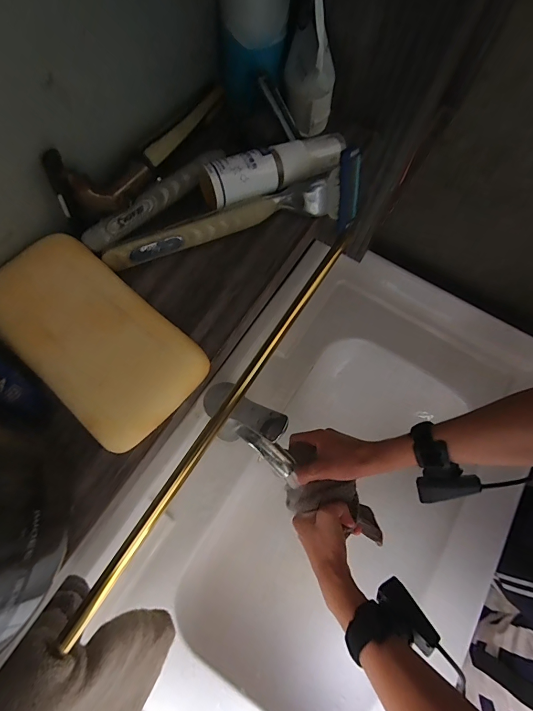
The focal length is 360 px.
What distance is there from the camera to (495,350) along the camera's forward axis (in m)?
0.612

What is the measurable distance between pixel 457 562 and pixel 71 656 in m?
0.614

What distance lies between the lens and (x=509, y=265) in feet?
1.927

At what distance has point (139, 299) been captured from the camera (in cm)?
15.3

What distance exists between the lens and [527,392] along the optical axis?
1.226 ft

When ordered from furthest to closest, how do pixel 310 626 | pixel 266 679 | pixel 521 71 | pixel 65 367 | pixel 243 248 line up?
pixel 310 626 > pixel 266 679 > pixel 521 71 > pixel 243 248 > pixel 65 367

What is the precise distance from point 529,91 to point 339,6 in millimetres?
357

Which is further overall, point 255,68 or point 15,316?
point 255,68

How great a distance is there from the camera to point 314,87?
18.3 cm

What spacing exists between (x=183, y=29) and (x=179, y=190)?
8.2 centimetres

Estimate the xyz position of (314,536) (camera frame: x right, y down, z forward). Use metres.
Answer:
(0.062, 0.231, 0.460)

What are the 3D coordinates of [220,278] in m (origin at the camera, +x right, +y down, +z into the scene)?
(-0.022, -0.038, 0.177)

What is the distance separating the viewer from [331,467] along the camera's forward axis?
470mm

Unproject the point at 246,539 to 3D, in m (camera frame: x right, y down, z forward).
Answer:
(-0.034, 0.312, 0.610)

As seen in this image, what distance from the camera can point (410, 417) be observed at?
0.618 meters

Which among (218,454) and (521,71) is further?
(218,454)

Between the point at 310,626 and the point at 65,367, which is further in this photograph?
the point at 310,626

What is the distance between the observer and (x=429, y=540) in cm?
62.3

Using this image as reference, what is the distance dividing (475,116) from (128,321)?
0.501m

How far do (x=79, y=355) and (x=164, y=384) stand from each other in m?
0.035

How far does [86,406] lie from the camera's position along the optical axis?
0.439 ft

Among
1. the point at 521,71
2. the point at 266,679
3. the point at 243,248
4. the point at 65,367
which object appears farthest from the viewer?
the point at 266,679

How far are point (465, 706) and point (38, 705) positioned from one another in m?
0.334
